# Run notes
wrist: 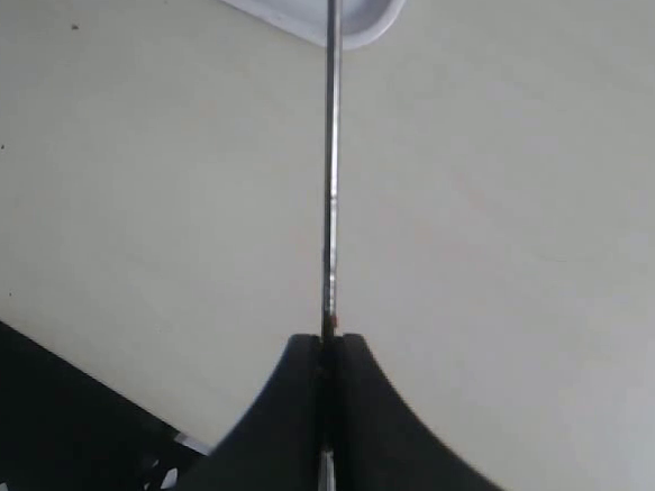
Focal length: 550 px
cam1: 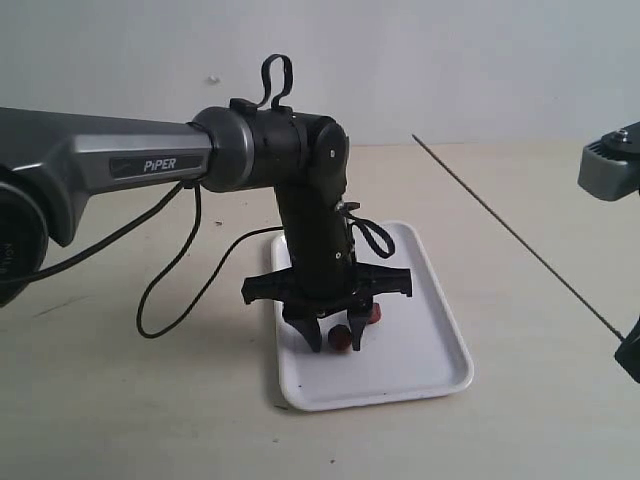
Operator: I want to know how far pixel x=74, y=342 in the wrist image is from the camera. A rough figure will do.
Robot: 318 millimeters
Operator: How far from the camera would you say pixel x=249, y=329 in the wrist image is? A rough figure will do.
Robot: 310 millimeters
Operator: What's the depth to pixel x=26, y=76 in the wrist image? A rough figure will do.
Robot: 296 millimeters
